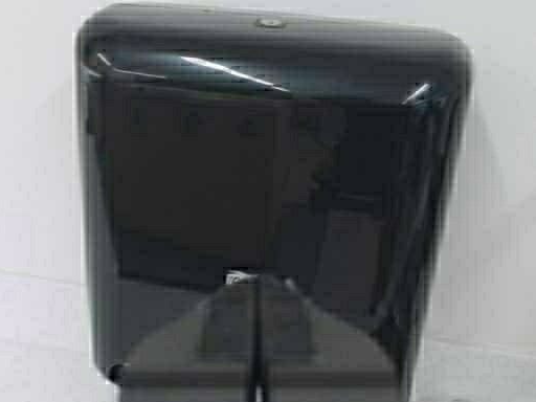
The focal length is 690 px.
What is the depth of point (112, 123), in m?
0.512
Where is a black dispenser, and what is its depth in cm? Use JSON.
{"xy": [275, 176], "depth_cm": 50.4}
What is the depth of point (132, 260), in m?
0.559
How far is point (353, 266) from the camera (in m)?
0.531
